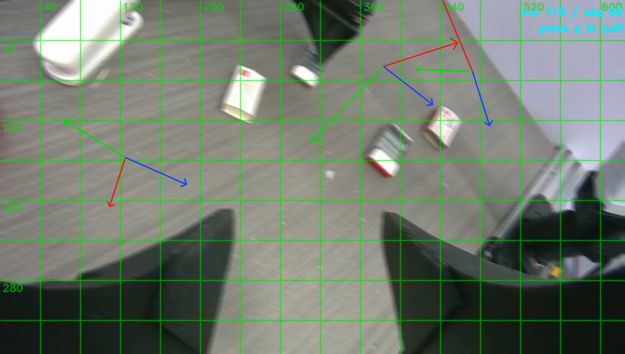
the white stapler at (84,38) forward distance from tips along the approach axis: 7 inches
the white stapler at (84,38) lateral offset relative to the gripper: left by 7 inches
